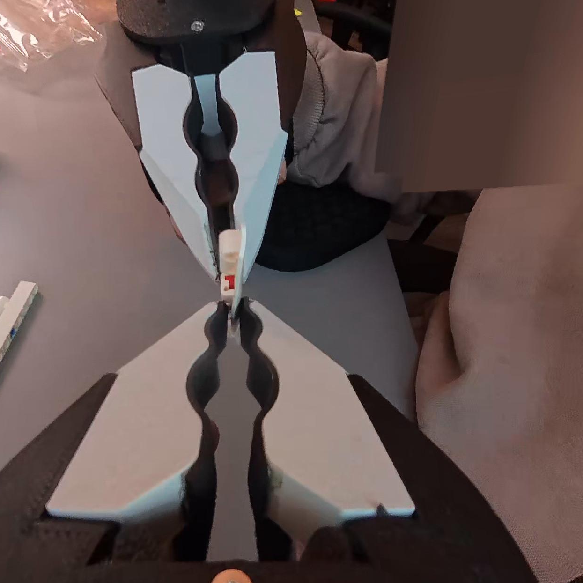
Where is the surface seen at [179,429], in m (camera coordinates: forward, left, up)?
(0.073, 0.024, -0.030)

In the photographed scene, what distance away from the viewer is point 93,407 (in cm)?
7.6

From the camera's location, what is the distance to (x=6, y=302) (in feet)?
0.594

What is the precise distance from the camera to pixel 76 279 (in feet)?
0.709

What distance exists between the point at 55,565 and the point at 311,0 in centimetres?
108.8

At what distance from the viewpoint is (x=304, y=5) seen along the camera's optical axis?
863 millimetres

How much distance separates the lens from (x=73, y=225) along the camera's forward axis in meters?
0.247

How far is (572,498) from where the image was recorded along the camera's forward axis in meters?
0.167

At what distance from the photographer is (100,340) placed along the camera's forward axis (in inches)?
7.63

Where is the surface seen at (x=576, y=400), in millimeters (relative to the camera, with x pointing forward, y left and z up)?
(186, -123, -52)

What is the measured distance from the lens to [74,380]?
173 millimetres

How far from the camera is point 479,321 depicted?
244 mm

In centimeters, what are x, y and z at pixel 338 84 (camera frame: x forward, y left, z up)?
(31.2, -2.9, 14.8)
